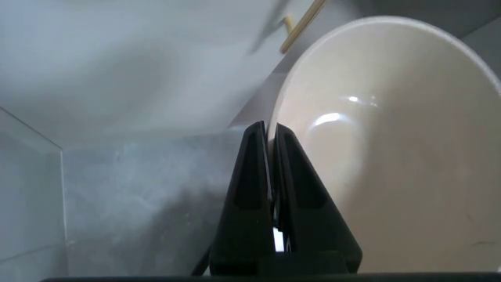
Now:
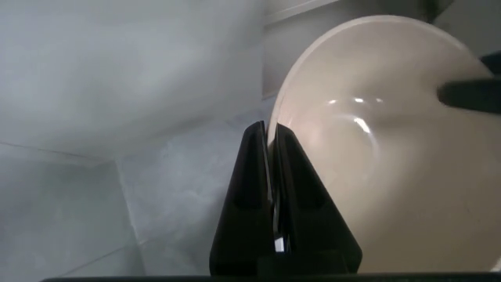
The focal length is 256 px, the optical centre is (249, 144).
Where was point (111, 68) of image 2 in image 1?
[156, 79]
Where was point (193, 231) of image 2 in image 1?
[132, 236]
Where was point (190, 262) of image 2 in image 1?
[123, 268]
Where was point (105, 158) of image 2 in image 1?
[63, 148]
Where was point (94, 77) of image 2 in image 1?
[137, 82]
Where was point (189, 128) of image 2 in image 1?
[157, 137]
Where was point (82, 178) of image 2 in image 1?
[36, 163]
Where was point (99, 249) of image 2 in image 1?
[38, 241]
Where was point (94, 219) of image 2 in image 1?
[39, 209]
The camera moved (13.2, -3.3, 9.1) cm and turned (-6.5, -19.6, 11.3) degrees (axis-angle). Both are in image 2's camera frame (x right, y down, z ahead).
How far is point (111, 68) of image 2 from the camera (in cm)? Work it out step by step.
Same point in image 1: (156, 79)
Lens distortion: small
Corrected for the turn = (156, 79) rotated by (6.5, 19.6, -11.3) degrees = (232, 63)
Shift in x = 232 - 111 = 121 px
Pixels from centre = 232 - 249 = -17 px
Depth = (focal length · move right - pixels from centre · move ahead) / shift = (256 · 13.2 - (-17) · 9.1) / 121 = (3379.2 - (-154.7)) / 121 = 3533.9 / 121 = 29.2 cm
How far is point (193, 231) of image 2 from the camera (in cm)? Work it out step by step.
Same point in image 1: (132, 236)
Lens distortion: small
Corrected for the turn = (132, 236) rotated by (6.5, 19.6, -11.3) degrees = (243, 209)
Shift in x = 243 - 193 = 50 px
Pixels from centre = 243 - 249 = -6 px
Depth = (focal length · move right - pixels from centre · move ahead) / shift = (256 · 13.2 - (-6) · 9.1) / 50 = (3379.2 - (-54.6)) / 50 = 3433.8 / 50 = 68.7 cm
